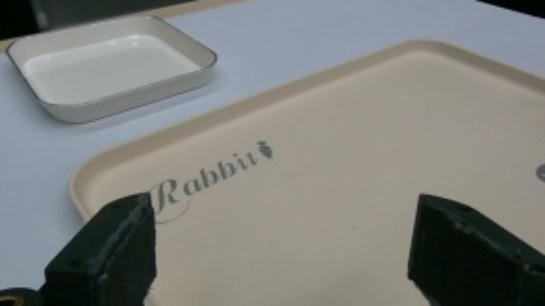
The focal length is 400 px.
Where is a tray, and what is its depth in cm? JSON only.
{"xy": [99, 69], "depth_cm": 37.7}
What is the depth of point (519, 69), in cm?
35.7
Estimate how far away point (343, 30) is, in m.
0.46
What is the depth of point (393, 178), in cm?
26.1
